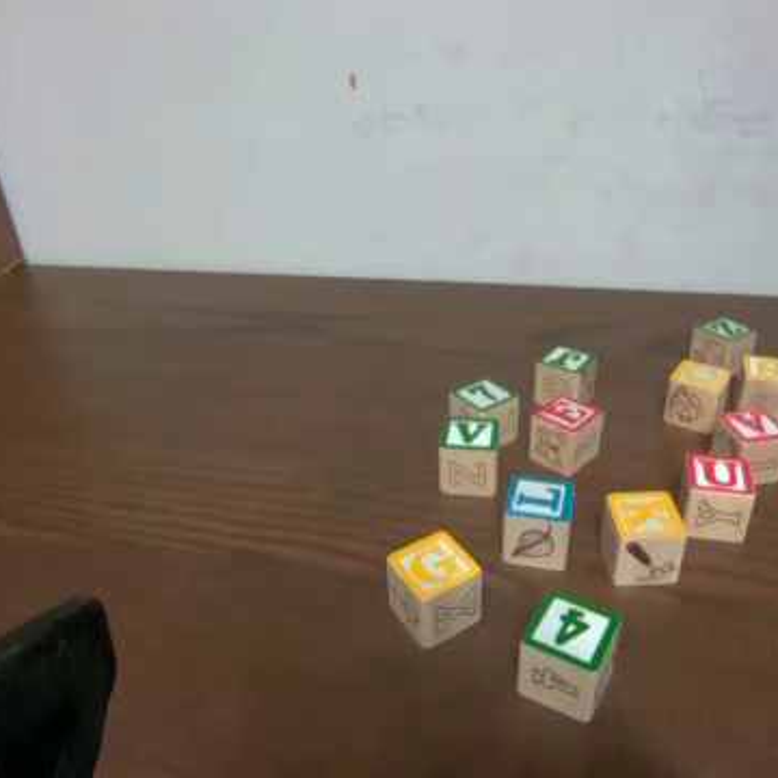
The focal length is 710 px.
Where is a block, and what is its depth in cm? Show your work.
Pixel: (565, 666)
Edges: (548, 705), (589, 603)
Apparent size = sqrt((589 - 548)**2 + (705 - 603)**2) = 110 px
Actual size ~ 4.1 cm
Distance from the camera = focal length * actual size / apparent size = 710 * 4.1 / 110 = 26.5 cm
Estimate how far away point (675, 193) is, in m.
0.56
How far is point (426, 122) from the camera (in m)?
0.56
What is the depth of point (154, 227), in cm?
65.3
